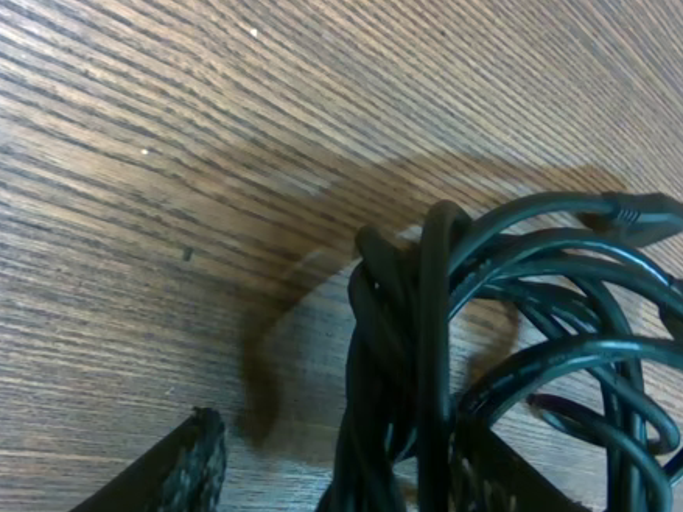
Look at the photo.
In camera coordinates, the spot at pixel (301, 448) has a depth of 134 mm.
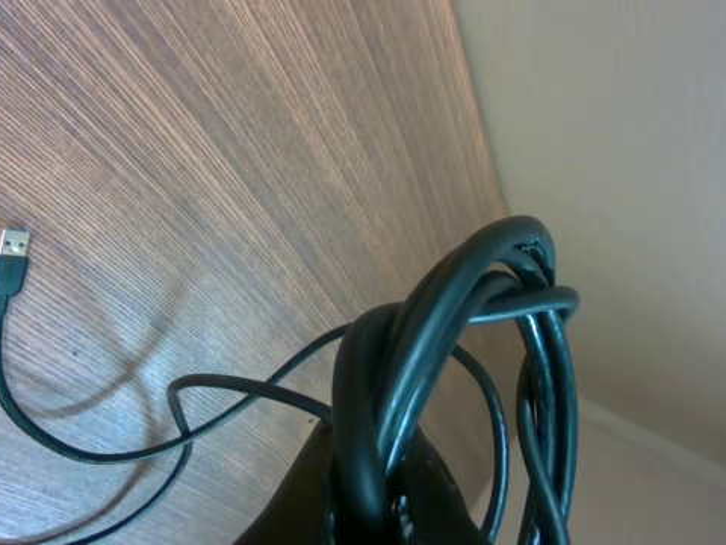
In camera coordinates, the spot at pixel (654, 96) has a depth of 350 mm.
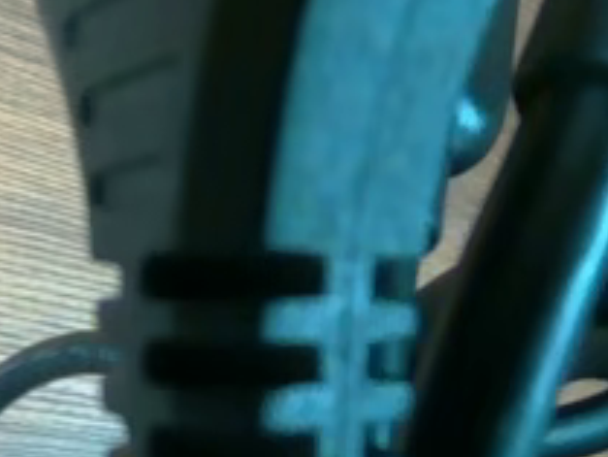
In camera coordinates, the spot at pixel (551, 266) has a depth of 64 mm.
